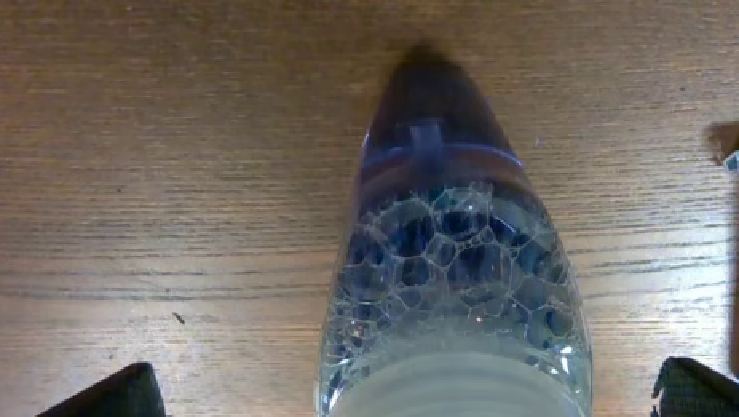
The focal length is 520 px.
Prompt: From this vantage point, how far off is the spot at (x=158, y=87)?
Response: Roughly 17.3 cm.

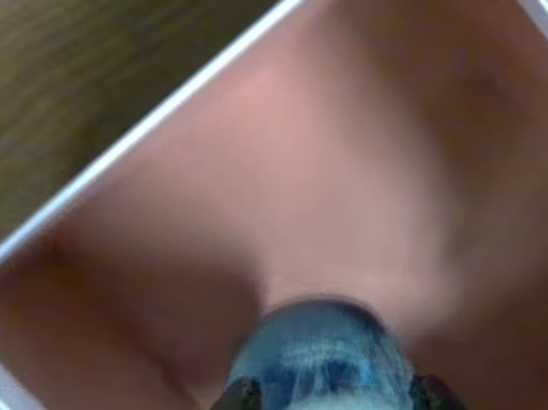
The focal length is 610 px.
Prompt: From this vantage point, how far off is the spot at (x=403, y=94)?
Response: Roughly 25.6 cm.

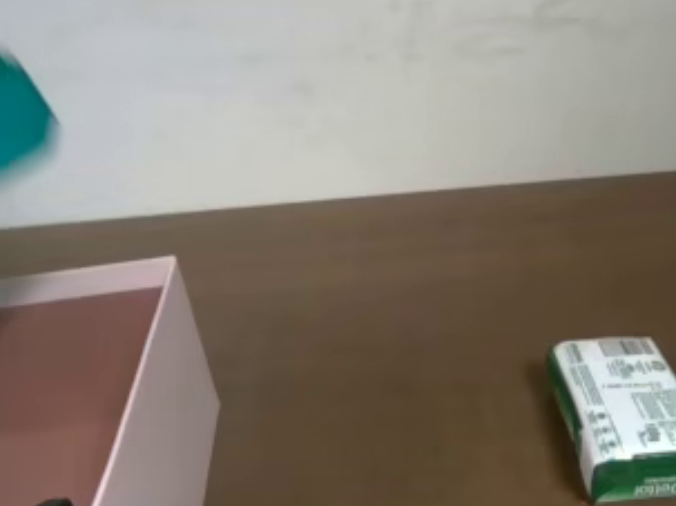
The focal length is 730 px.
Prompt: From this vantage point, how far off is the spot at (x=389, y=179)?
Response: Roughly 62.8 cm.

